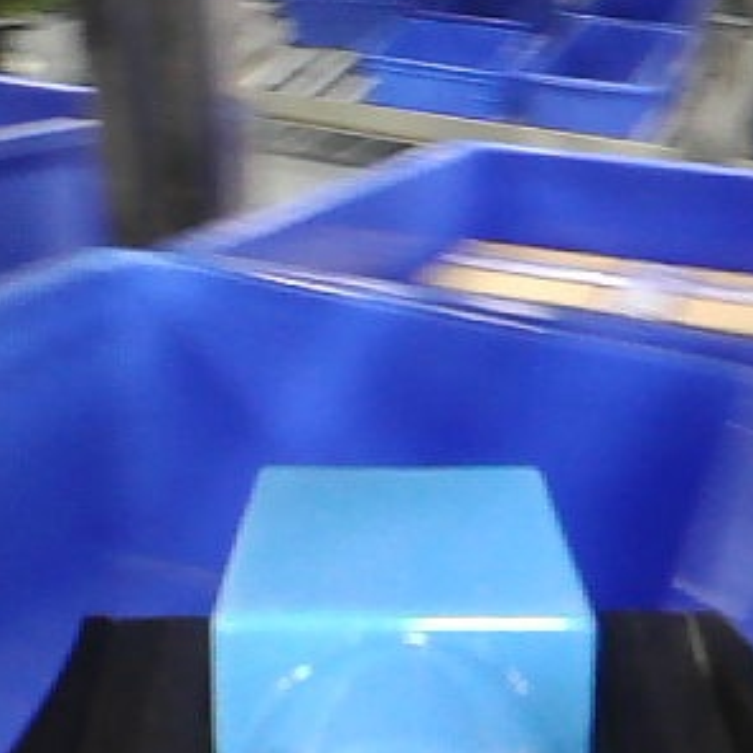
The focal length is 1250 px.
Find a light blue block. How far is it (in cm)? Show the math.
Position in the image: (403, 665)
Edges: (214, 741), (591, 741)
Apparent size = 591 − 214 = 377 px
True size ≈ 3.0 cm
Depth = focal length × true size ÷ apparent size = 1250 × 3.0 ÷ 377 = 9.9 cm
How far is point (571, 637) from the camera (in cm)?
9.8
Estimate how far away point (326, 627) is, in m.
0.10
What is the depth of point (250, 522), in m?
0.12
